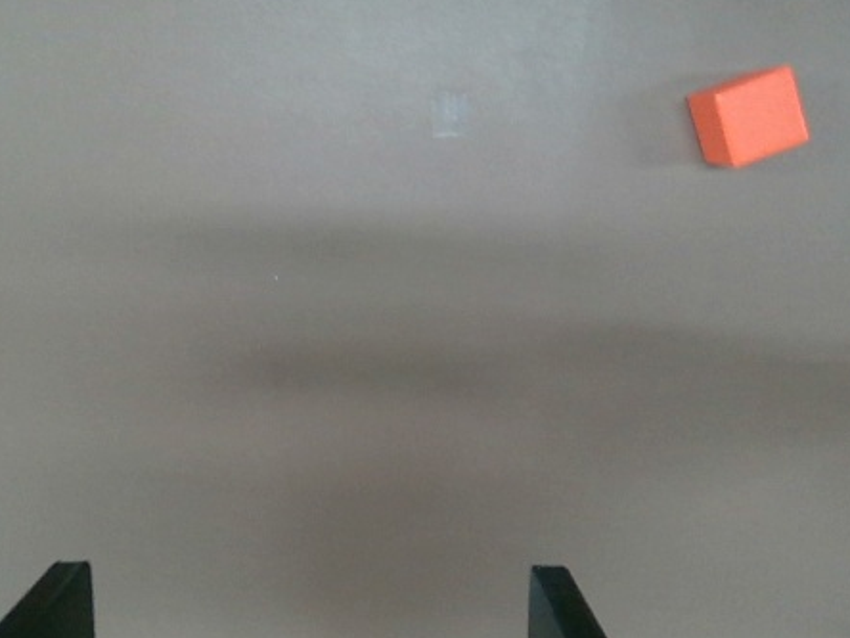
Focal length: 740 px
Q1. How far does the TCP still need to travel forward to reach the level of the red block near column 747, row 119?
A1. about 313 mm

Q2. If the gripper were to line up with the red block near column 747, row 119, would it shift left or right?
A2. right

